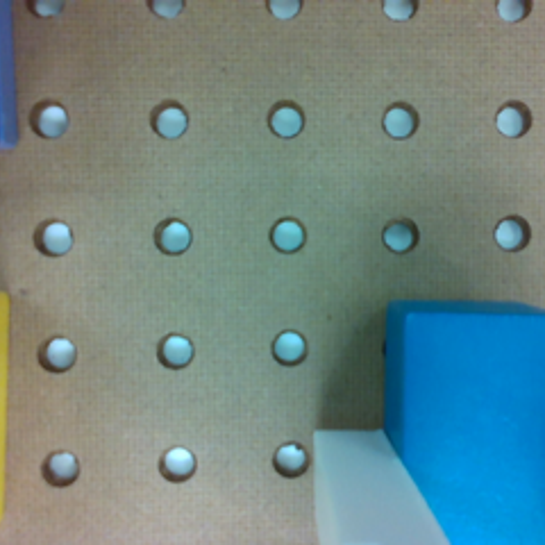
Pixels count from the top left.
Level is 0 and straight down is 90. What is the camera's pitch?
87 degrees
